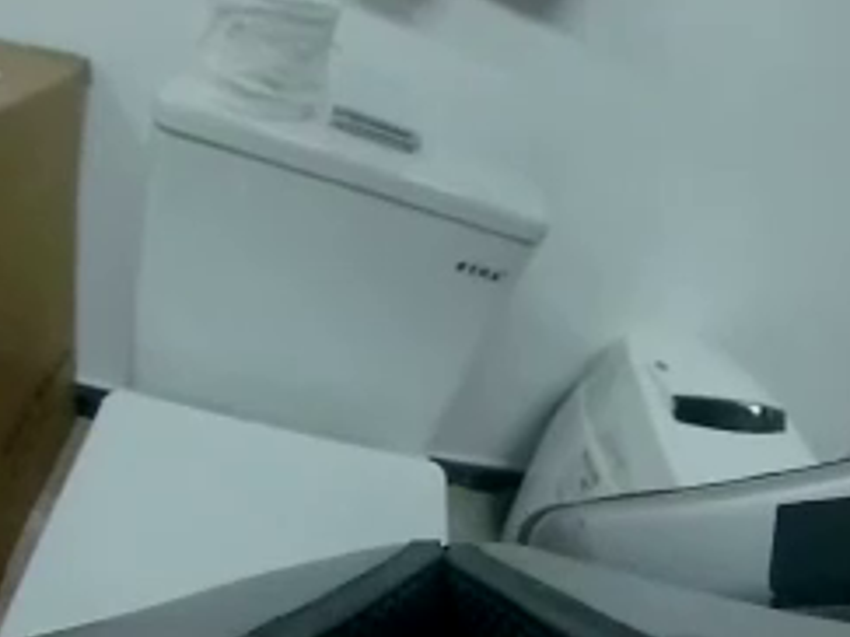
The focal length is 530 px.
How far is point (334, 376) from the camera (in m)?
0.527
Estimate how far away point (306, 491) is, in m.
0.475
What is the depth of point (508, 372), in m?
0.919
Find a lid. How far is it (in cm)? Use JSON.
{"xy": [491, 201], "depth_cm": 45.3}
